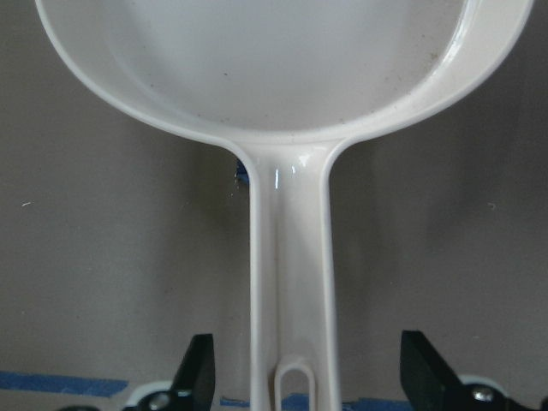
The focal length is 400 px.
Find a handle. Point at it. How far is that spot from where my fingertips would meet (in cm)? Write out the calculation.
Where the fingertips would meet: pixel (305, 348), depth: about 16.0 cm
Handle: pixel (294, 331), depth: about 15.4 cm
Forward = object depth - fingertip depth = 15.4 - 16.0 = -0.6 cm
Right of the fingertips: about -0.5 cm
Down from the fingertips: about -0.9 cm
Straight-line distance = sqrt(forward^2 + right^2 + down^2) = sqrt((-0.6)^2 + (-0.5)^2 + (-0.9)^2) = 1.2 cm
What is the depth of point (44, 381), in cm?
22.1
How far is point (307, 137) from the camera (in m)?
0.188
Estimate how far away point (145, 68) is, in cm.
21.0
